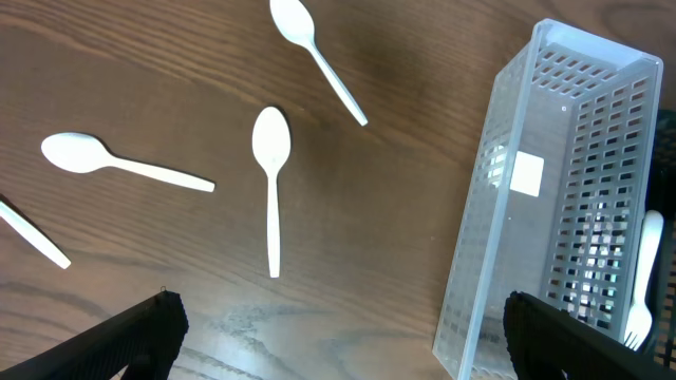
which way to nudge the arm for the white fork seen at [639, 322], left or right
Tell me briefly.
To center on the white fork seen at [639, 322], the arm must translate right.

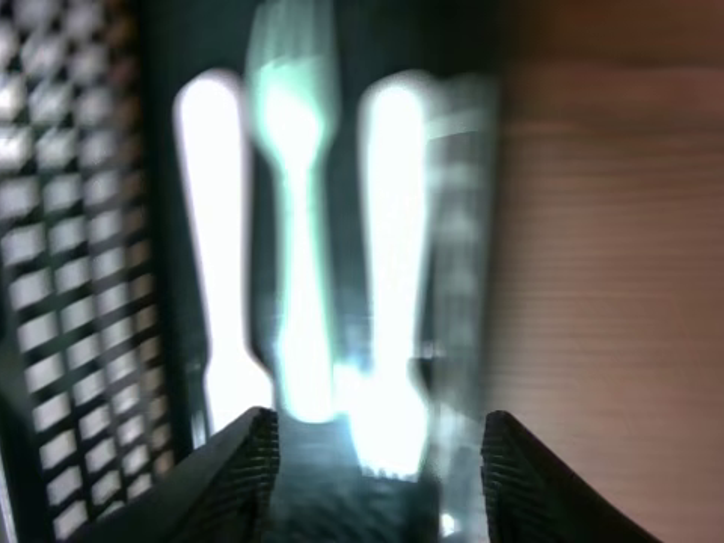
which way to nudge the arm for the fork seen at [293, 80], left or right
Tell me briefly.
To center on the fork seen at [293, 80], the arm must translate left.

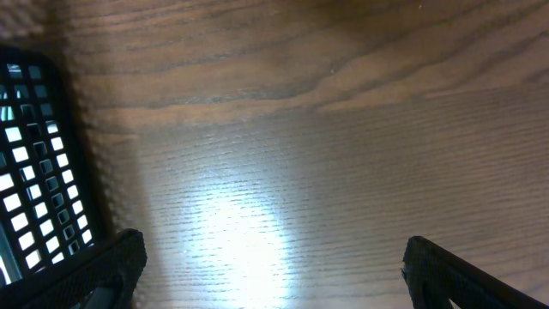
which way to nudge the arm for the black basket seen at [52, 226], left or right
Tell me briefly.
To center on the black basket seen at [52, 226], the arm must translate left.

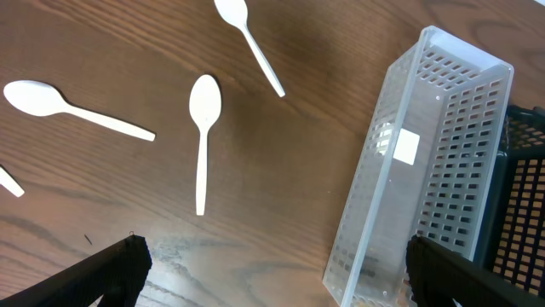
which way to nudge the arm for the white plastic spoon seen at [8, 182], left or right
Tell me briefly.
To center on the white plastic spoon seen at [8, 182], the arm must translate left.

